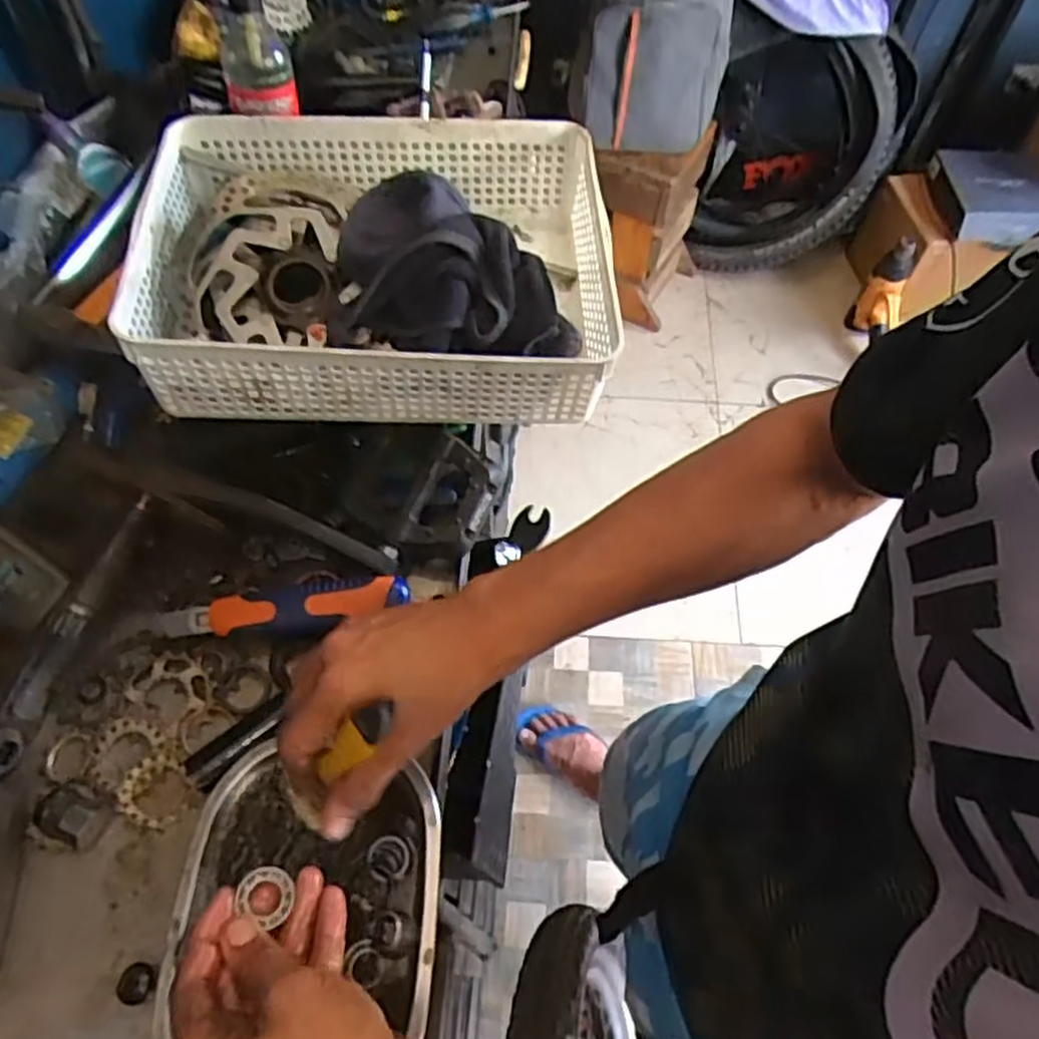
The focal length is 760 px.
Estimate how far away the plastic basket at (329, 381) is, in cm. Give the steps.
Endpoints: (109, 311), (622, 320)
Physical size: about 38.7 cm
Size in the image = sqrt((622 - 109)^2 + (320 - 311)^2) = 513 px
Distance from the camera = focal length * physical size / size in the image = 760 * 38.7 / 513 = 57.3 cm
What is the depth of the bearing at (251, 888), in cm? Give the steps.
Endpoints: (265, 866), (265, 931)
Physical size: about 3.5 cm
Size in the image = 931 - 866 = 65 px
Distance from the camera = focal length * physical size / size in the image = 760 * 3.5 / 65 = 40.9 cm
